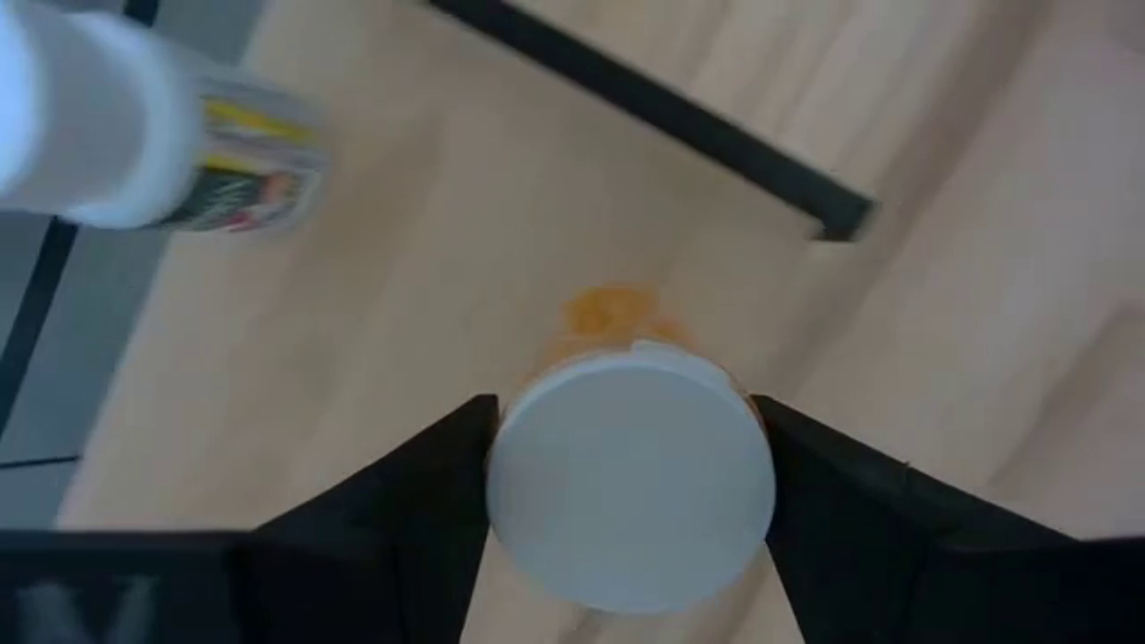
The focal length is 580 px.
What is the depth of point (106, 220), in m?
0.139
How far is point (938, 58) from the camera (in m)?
0.297
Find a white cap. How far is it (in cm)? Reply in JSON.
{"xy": [630, 492], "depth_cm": 8.7}
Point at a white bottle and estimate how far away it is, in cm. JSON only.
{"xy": [152, 142], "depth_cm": 13.0}
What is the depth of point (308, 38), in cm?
18.9
